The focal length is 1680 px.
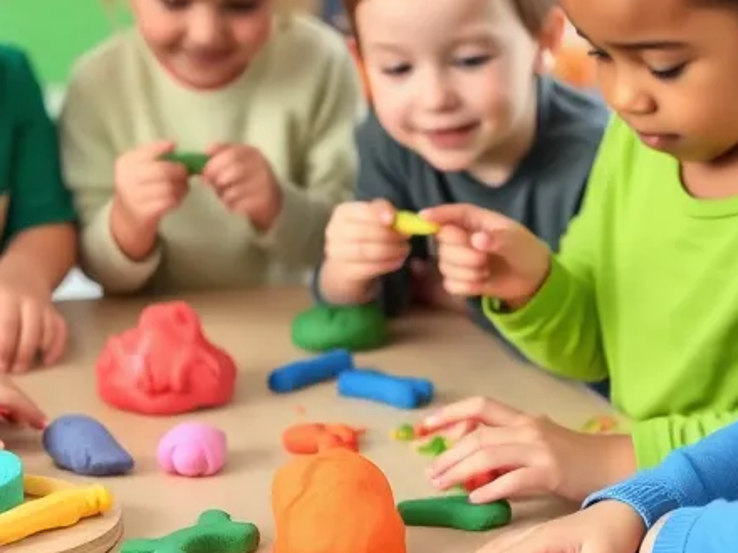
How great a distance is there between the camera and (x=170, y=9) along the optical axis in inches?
69.7

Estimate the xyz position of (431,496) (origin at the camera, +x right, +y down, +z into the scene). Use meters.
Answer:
(0.04, 0.14, 1.09)

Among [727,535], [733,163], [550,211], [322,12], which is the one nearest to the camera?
[727,535]

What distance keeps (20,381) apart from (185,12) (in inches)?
21.4

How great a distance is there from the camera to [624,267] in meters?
1.42

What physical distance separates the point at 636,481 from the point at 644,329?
39 cm

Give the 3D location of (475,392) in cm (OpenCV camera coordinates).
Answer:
(8, 9, 134)

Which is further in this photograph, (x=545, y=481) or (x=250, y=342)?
(x=250, y=342)

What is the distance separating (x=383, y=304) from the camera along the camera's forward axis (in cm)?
154

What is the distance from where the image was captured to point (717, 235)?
132 cm

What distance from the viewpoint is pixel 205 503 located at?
109 cm

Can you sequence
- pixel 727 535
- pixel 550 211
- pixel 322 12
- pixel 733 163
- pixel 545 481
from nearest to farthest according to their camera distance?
pixel 727 535, pixel 545 481, pixel 733 163, pixel 550 211, pixel 322 12

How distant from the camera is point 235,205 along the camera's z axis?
1623mm

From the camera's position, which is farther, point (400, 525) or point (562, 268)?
point (562, 268)

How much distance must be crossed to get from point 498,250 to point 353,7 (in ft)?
1.14

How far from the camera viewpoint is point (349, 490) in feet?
3.15

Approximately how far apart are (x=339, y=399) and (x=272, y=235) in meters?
0.44

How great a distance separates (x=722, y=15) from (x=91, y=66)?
83cm

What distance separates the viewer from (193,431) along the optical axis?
1.15 meters

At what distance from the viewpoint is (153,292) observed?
5.63 ft

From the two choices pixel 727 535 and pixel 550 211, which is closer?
pixel 727 535

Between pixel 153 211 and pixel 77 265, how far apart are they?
178mm

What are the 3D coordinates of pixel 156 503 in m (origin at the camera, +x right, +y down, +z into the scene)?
(-0.14, 0.15, 1.09)
